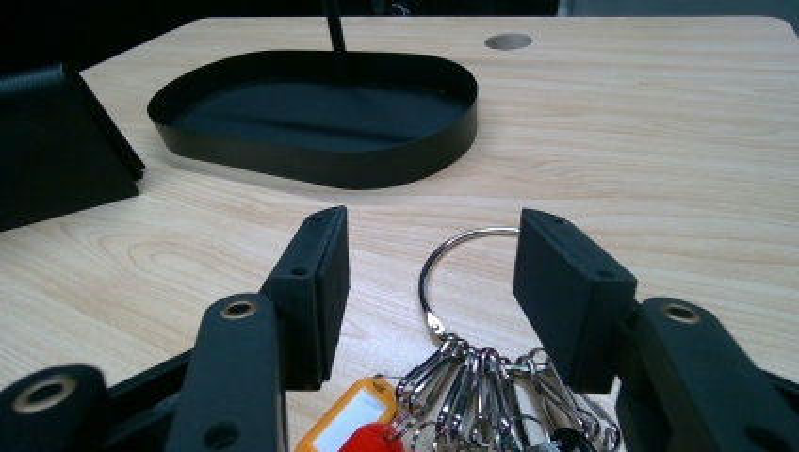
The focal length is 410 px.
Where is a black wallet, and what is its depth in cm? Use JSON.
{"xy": [70, 162], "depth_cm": 27.7}
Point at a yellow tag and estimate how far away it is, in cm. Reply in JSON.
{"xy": [364, 405], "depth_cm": 16.0}
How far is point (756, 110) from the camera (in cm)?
28.5
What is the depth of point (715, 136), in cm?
26.7
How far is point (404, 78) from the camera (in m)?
0.37
